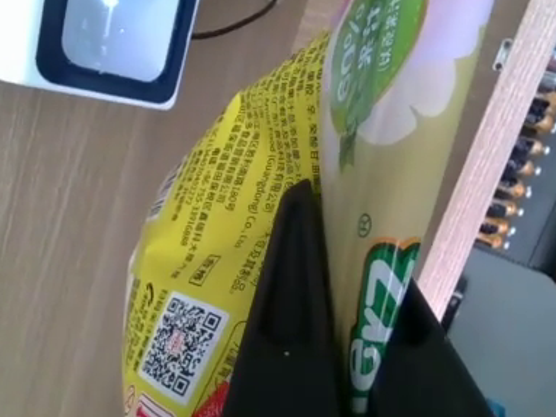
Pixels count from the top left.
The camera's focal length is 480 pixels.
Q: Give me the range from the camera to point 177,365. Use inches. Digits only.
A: 4.1
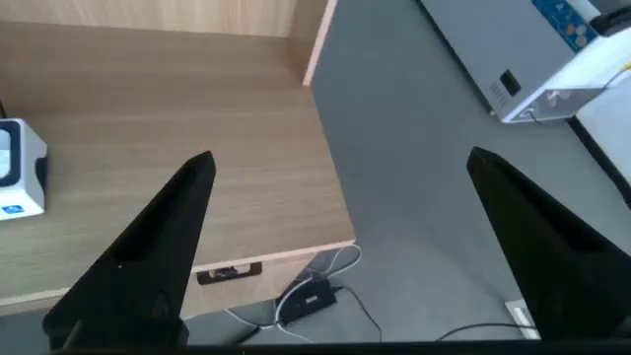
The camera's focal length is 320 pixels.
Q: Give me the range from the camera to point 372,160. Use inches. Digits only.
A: 60.0
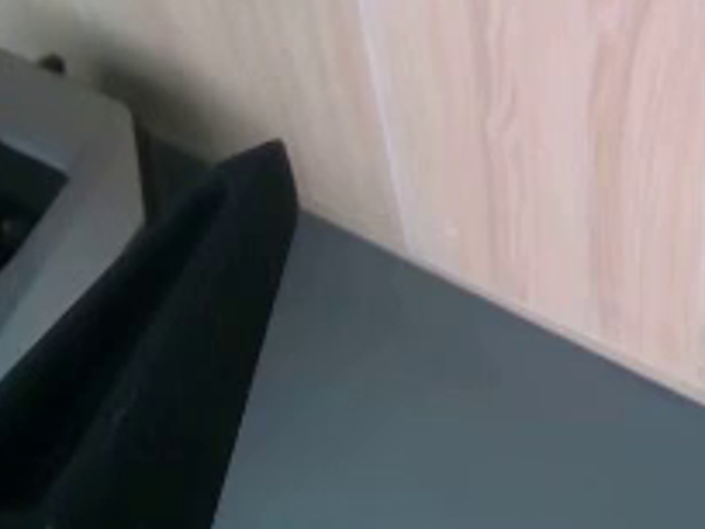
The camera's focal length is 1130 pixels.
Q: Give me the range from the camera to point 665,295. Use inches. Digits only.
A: 38.3
